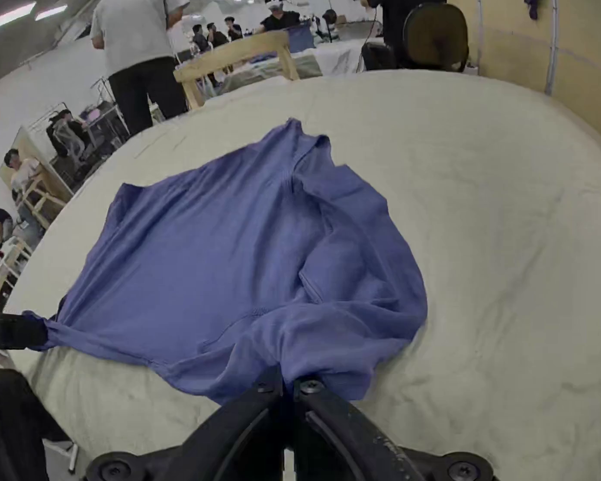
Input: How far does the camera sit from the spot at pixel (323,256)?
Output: 21.4 cm.
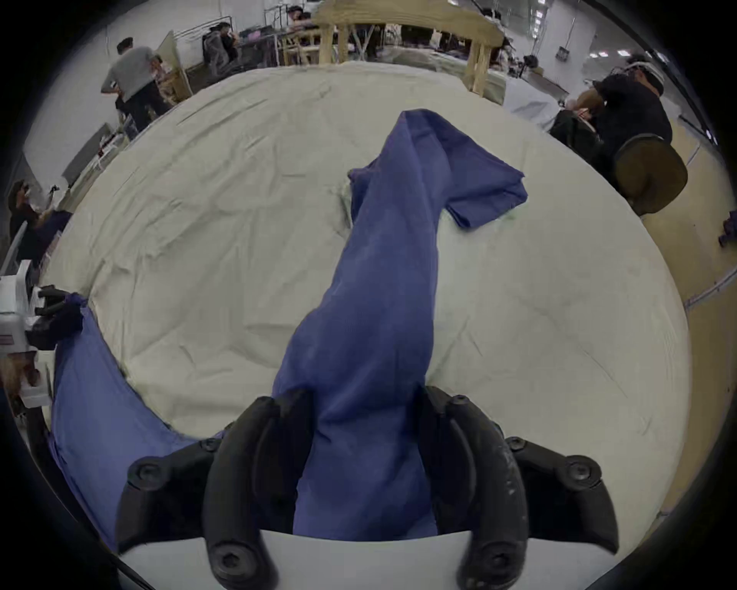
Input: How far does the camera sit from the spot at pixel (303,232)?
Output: 12.3 cm.
